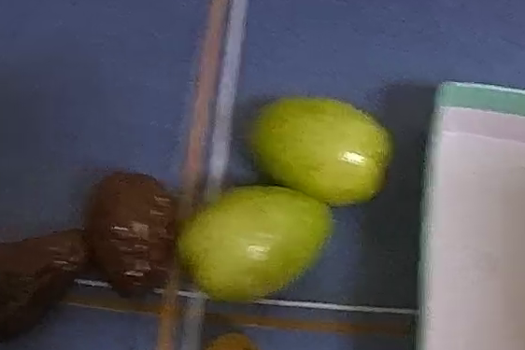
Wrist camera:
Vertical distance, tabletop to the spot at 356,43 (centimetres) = 0
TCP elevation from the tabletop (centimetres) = 6
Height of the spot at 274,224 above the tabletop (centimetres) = 3
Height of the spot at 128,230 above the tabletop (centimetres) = 2
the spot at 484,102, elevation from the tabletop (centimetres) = 2
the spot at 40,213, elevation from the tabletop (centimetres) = 0
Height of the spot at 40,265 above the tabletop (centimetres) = 2
